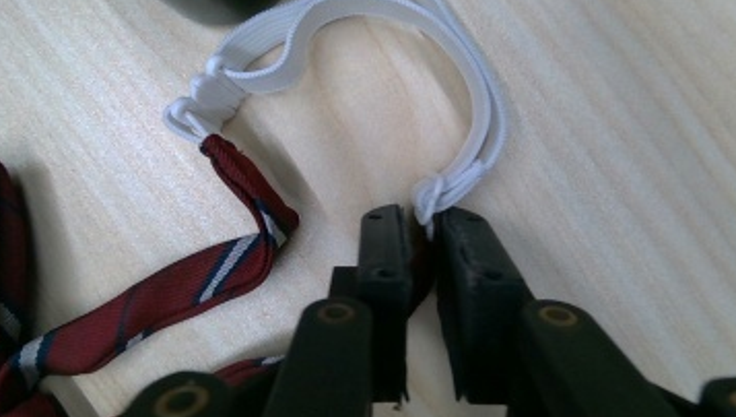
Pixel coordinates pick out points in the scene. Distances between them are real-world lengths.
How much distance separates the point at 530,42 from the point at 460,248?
0.197 ft

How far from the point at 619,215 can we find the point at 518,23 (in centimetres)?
5.3

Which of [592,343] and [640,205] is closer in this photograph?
[592,343]

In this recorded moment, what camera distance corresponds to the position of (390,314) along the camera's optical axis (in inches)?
2.82

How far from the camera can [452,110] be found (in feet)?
0.362

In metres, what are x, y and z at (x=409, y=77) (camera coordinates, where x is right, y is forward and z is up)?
(0.010, 0.110, 0.032)

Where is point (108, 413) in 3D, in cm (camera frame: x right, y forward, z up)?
(-7.0, 12.1, -5.5)

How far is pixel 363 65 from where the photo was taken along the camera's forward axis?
0.362 ft

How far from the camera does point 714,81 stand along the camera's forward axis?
106 mm

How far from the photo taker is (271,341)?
11.8cm

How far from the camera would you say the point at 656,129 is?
4.24 inches

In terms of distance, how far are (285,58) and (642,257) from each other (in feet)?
0.327

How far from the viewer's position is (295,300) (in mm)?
116

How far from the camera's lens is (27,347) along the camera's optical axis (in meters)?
0.112

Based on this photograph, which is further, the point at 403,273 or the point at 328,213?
the point at 328,213

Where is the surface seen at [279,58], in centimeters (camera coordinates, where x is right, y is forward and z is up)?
(-2.2, 11.1, 3.7)

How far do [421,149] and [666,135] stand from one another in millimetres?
60

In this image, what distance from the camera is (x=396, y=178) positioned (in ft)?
0.369

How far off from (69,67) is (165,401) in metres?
0.100

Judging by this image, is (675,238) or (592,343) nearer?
(592,343)

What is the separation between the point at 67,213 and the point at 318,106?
0.234 feet
